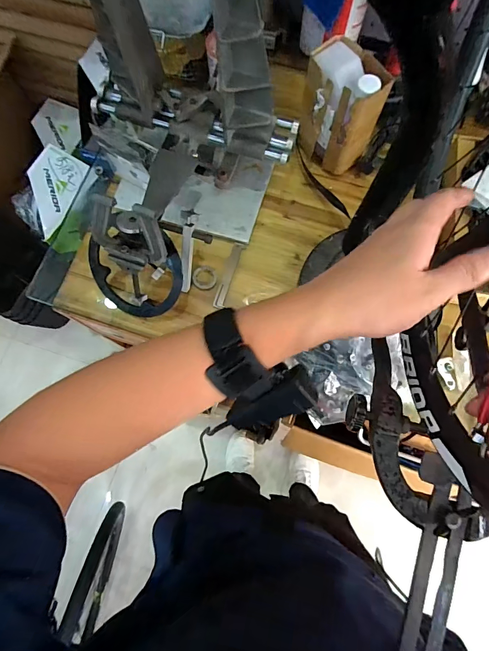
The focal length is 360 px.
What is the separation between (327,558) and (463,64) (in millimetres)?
407

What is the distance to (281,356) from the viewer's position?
0.243 meters

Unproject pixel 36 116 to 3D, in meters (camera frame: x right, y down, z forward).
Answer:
(-0.823, -0.826, 1.428)

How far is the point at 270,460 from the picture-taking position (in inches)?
52.64

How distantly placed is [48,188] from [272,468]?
124.0cm

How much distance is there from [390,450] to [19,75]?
173.3 centimetres

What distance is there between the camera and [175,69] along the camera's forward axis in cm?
81.3

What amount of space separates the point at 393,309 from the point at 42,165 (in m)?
1.332

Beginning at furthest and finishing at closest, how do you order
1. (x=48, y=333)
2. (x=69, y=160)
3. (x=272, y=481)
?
(x=48, y=333), (x=272, y=481), (x=69, y=160)

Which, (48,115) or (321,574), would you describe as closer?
(321,574)

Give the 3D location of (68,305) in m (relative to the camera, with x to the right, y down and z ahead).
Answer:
(-0.336, -0.039, 0.690)

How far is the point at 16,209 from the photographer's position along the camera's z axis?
3.981ft

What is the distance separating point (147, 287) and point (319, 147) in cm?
43.7

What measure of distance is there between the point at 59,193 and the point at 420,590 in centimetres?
131.7

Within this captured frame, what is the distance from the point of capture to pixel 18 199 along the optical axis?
1.214m

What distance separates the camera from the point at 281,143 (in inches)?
24.75

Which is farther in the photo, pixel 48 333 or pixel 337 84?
pixel 48 333

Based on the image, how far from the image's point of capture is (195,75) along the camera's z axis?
0.783 metres

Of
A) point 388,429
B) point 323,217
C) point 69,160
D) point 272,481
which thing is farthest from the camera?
point 272,481

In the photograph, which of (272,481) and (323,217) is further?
(272,481)

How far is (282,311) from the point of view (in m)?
0.237

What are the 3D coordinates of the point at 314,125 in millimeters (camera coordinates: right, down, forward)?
(131, -374, 675)

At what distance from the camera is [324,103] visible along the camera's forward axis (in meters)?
0.612
